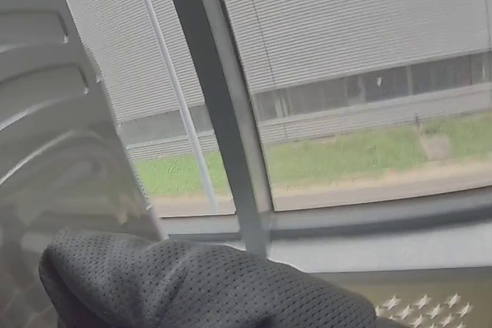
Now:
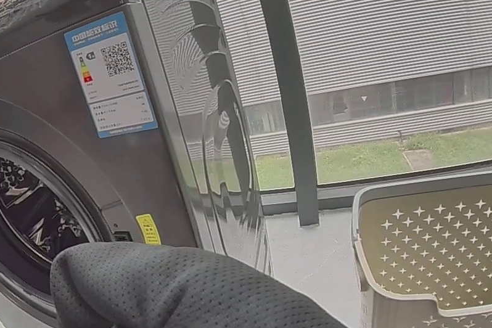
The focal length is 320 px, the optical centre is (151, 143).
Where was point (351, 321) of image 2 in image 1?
out of view
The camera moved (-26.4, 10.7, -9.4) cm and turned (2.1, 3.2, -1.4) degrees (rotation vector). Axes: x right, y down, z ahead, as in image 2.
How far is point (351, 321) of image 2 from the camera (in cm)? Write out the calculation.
Same point in image 1: out of view, so can't triangulate
Depth by eye ≈ 59.4 cm
